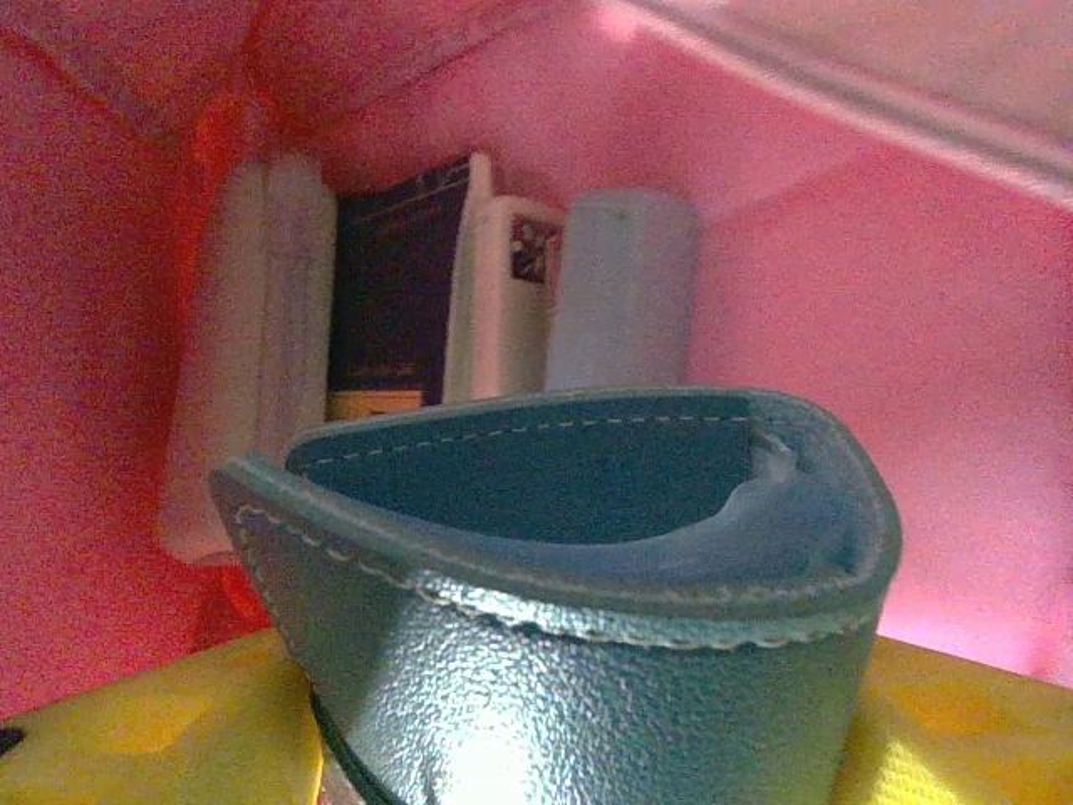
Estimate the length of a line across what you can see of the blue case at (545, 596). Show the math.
True size ≈ 6.5 cm
Edge pixels: (262, 596), (886, 596)
Size in the image = 886 - 262 = 624 px
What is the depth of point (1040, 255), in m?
0.166
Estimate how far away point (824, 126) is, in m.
0.204
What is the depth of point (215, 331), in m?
0.285
